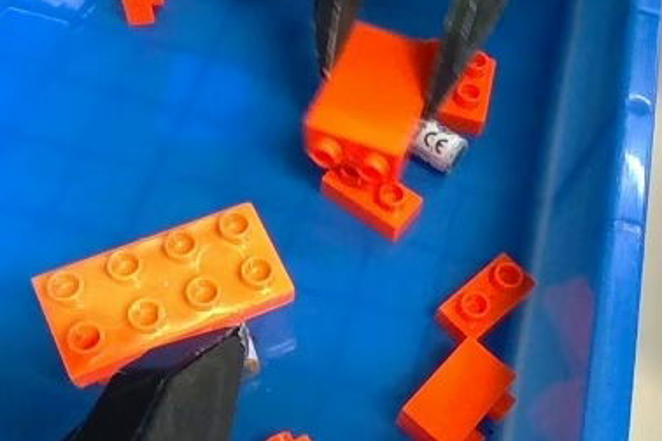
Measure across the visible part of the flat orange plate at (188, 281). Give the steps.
True span ≈ 5.7 cm
Endpoints: (53, 336), (274, 247)
Apparent span = √((274 - 53)² + (336 - 247)²) = 238 px
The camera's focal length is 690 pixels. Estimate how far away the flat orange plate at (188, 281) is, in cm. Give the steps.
Depth = focal length · true span / apparent span = 690 · 5.7 / 238 = 16.5 cm
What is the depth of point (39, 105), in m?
0.21
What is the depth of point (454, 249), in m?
0.21
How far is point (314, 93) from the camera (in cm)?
22.7
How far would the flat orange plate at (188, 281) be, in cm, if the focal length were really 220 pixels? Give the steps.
Depth = focal length · true span / apparent span = 220 · 5.7 / 238 = 5.3 cm
